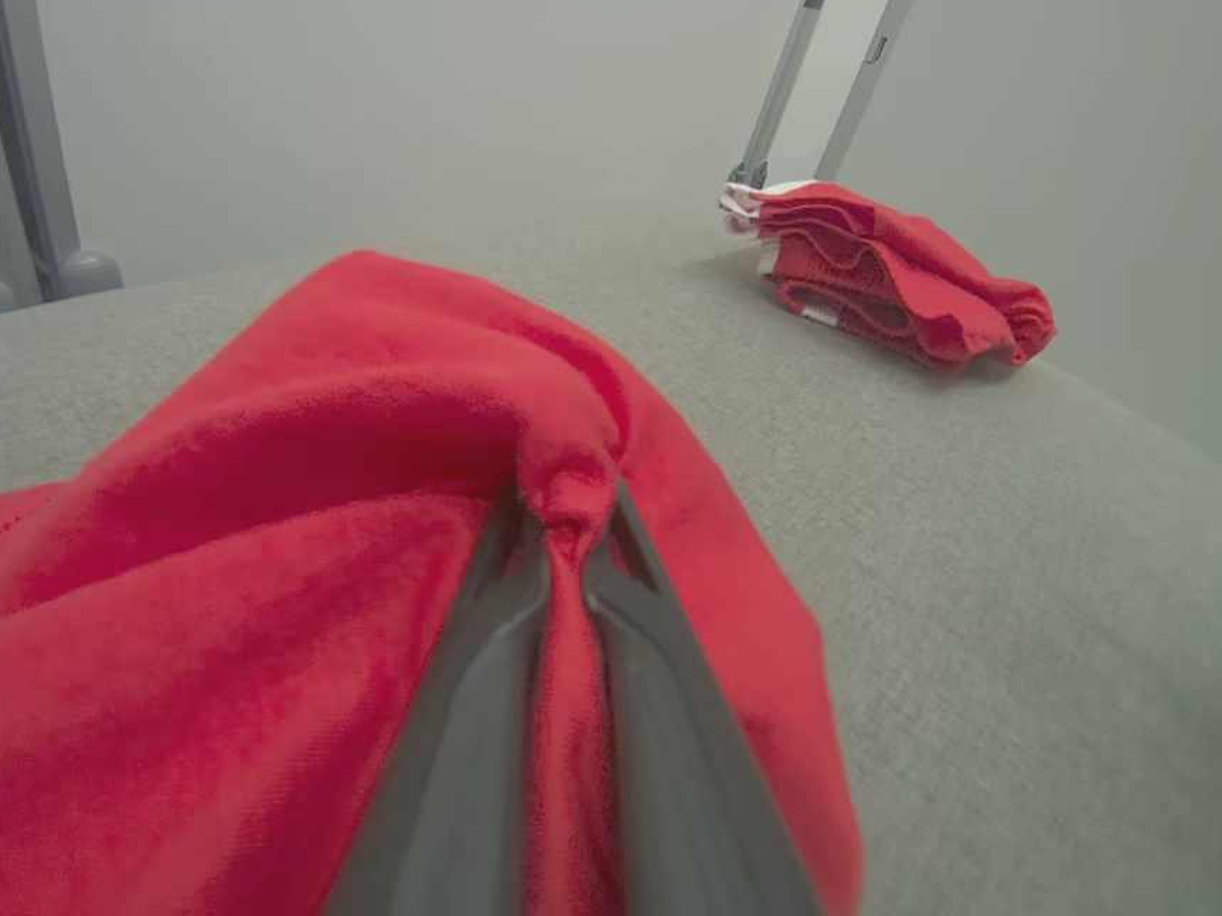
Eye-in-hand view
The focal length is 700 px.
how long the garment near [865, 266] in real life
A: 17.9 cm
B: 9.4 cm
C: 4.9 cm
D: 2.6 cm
A
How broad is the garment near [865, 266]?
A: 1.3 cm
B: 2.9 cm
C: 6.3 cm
C
